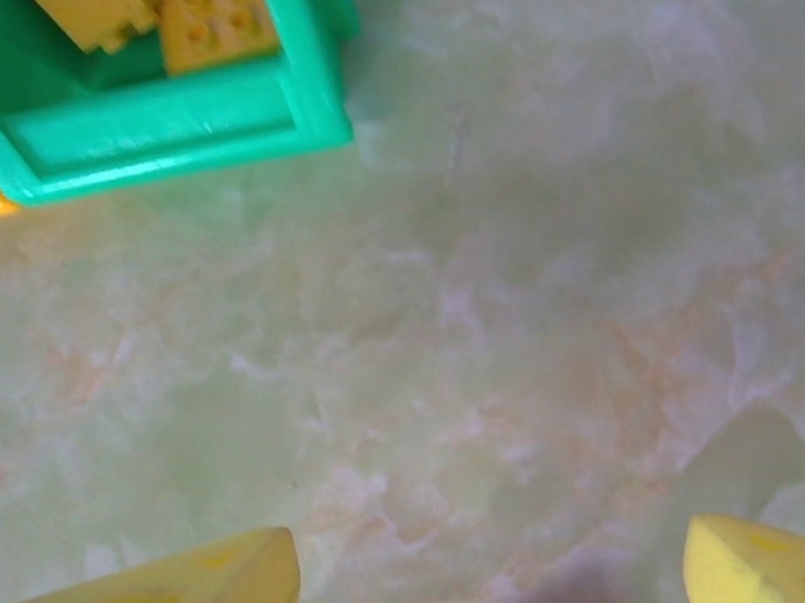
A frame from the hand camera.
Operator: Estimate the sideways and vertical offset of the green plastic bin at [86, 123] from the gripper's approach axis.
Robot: 0.124 meters to the left and 0.052 meters up
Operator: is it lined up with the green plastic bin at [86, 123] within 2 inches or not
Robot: no
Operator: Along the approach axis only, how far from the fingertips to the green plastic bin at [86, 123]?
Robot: 0.120 meters
